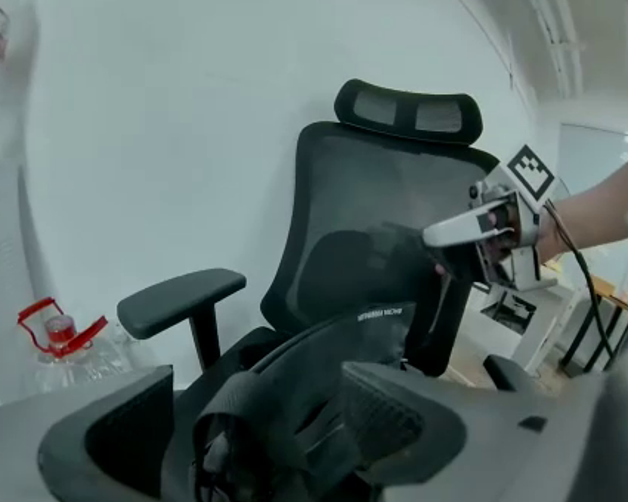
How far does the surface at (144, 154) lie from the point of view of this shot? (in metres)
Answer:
It's 0.401 metres away.
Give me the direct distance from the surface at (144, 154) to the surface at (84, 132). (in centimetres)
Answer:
Around 15.9 centimetres, point to point.
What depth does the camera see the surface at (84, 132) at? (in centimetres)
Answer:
About 30.3 centimetres from the camera.
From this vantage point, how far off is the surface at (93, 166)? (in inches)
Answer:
That's 13.3 inches.
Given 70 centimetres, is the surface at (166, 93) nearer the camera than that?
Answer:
Yep
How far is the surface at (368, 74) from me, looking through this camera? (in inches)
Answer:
25.9 inches.
